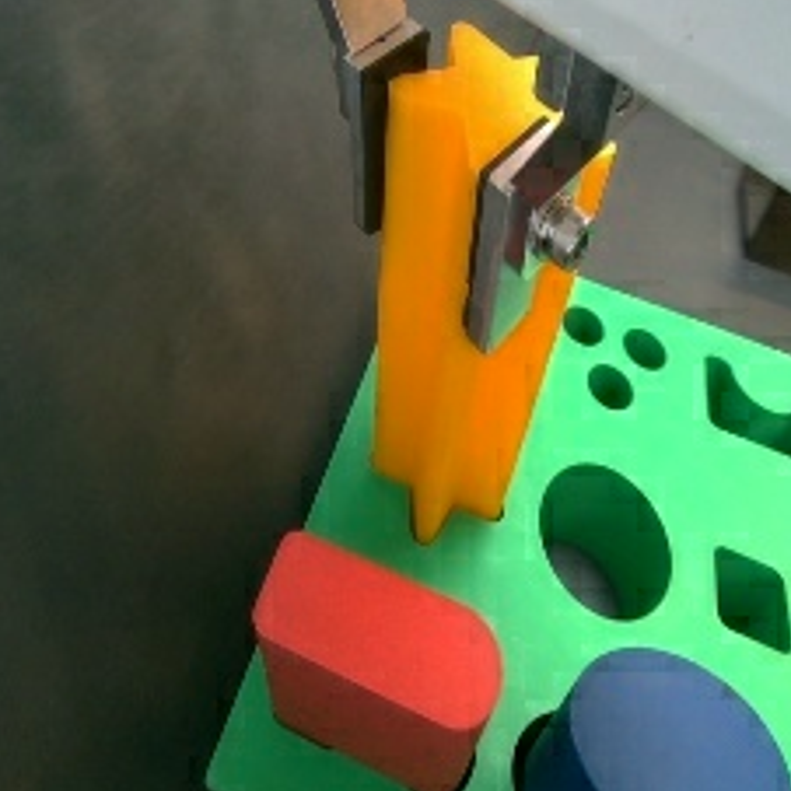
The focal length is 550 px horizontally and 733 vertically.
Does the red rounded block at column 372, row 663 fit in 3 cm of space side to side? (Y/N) N
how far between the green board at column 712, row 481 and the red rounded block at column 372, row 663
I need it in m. 0.176 m
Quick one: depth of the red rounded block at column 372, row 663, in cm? 13.9 cm
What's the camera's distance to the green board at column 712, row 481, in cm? 23.9 cm
